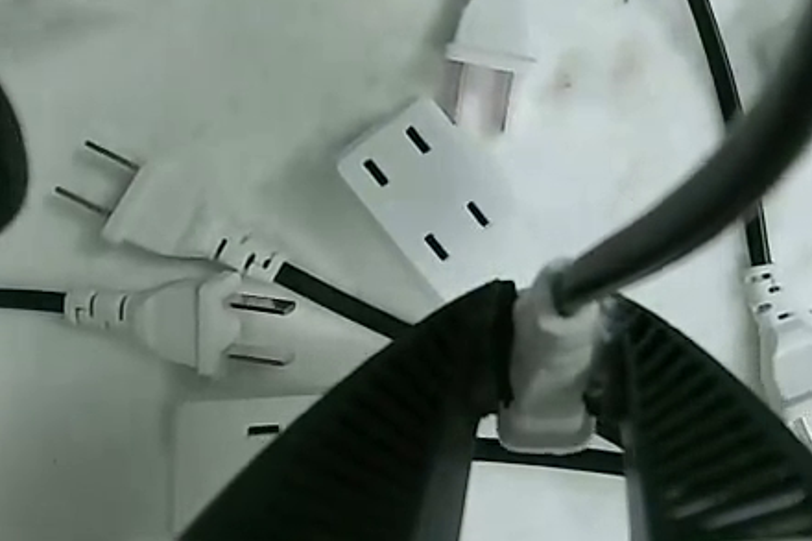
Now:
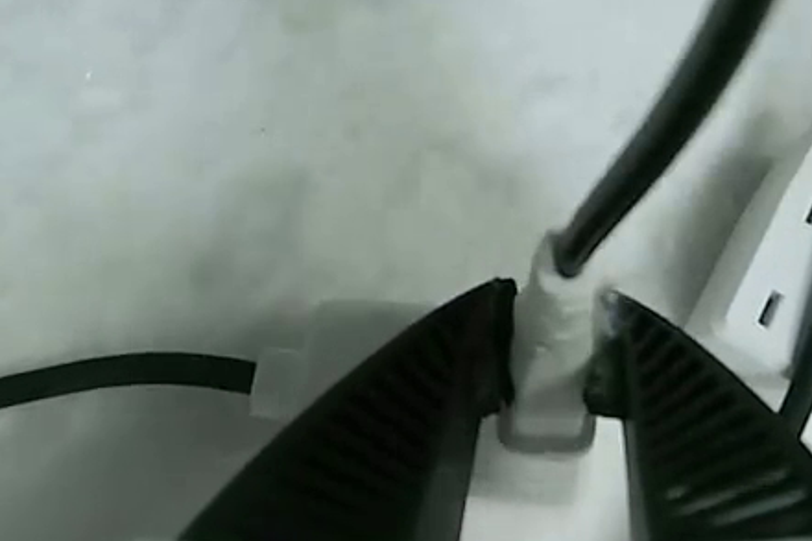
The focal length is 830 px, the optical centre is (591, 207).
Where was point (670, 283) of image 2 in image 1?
out of view
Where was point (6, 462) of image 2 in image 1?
[40, 4]
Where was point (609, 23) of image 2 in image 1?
out of view
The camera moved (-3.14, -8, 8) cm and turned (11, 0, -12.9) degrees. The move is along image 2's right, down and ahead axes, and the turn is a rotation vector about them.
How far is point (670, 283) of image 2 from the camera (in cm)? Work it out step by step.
Same point in image 1: out of view, so can't triangulate
Depth ≈ 16.0 cm
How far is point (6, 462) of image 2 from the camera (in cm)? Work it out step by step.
Same point in image 1: (40, 4)
Lens distortion: small
Corrected for the turn = (40, 4) rotated by (-11, 0, 12.9) degrees = (102, 54)
Parallax in y = 54 - 462 = -408 px
Pixels from centre = 54 - 207 = -153 px
Depth = (focal length × move down - pixels from centre × move ahead) / parallax = (830 × (-8) - (-153) × 8) / (-408) = (-6640 - (-1224)) / (-408) = -5416 / (-408) = 13.3 cm
